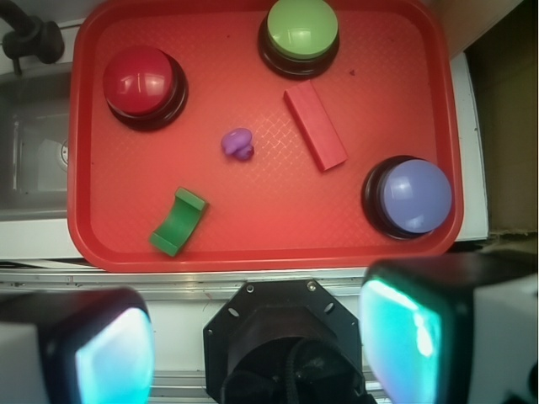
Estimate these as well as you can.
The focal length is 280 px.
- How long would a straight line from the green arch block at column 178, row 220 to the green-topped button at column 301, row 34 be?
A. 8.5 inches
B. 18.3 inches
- A
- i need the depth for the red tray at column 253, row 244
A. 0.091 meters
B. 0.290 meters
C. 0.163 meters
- B
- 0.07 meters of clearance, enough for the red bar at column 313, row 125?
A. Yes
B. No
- A
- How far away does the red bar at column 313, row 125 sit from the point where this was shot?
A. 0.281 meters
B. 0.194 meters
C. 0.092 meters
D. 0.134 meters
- A
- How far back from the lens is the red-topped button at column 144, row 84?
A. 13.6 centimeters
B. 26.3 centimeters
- B
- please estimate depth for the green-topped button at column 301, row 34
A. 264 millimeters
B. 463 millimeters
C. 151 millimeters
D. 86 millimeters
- A
